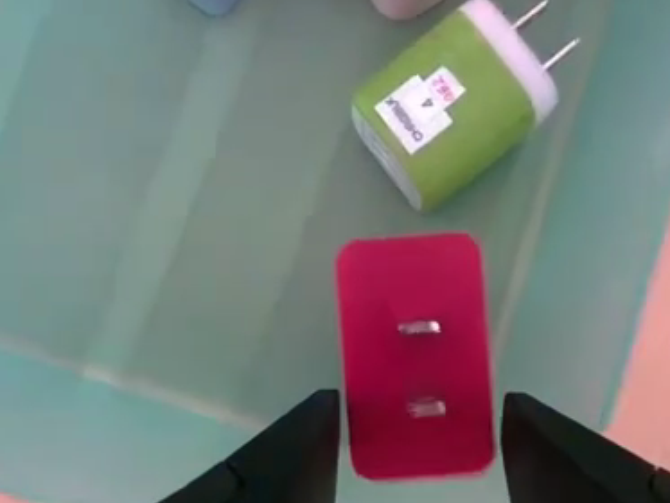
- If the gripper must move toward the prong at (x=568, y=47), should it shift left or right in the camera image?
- right
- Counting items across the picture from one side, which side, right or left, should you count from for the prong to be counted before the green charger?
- right
